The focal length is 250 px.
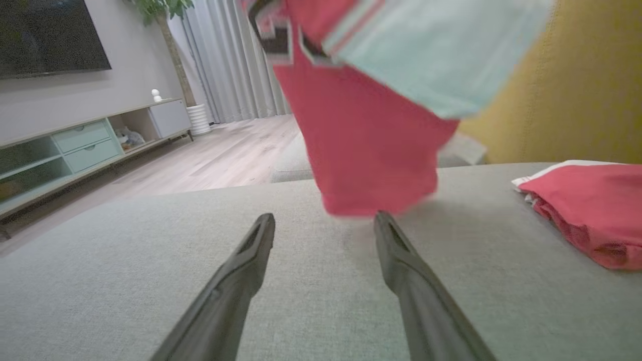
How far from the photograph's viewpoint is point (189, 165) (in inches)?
79.61

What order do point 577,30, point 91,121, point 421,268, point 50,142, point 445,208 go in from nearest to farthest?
point 421,268 → point 445,208 → point 577,30 → point 50,142 → point 91,121

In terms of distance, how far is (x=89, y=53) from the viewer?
2024 mm

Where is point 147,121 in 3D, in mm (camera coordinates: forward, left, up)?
(2388, 1711, 773)

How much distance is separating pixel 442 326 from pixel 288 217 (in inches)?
11.10

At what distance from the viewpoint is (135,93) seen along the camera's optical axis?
8.336 ft

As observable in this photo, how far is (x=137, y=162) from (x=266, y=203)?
8.759 feet

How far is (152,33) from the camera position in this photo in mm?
2786

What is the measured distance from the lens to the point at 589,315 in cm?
16.6

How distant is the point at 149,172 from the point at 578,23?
2492 mm

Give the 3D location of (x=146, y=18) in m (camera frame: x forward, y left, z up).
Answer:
(2.642, 1.944, 2.027)

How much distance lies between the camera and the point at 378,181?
25.3 cm

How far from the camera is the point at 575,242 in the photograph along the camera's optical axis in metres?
0.219

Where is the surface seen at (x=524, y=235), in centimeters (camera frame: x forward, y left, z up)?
(24.2, -20.3, -3.5)

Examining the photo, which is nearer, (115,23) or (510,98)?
(510,98)

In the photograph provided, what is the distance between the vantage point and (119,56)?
237.5cm

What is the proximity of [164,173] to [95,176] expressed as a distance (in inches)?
29.43

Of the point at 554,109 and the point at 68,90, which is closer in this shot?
the point at 554,109

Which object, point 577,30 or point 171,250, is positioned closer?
point 171,250

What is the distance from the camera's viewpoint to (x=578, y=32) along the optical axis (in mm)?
391

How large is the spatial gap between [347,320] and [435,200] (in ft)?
0.662

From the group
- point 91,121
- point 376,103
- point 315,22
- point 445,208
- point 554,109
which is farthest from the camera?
point 91,121

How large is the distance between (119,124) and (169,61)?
1200mm
